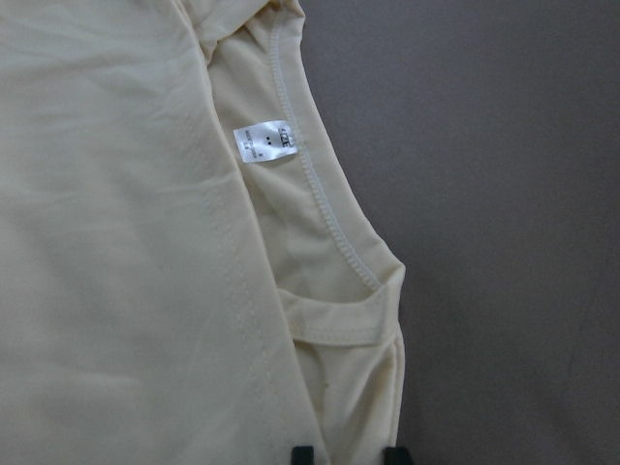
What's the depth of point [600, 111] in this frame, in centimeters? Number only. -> 19.9
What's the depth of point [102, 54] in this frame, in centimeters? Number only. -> 23.0
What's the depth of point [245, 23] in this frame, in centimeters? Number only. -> 23.6
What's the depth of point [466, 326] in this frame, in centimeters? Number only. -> 17.0
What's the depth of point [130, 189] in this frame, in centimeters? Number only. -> 19.9
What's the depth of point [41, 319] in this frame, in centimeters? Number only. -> 17.4
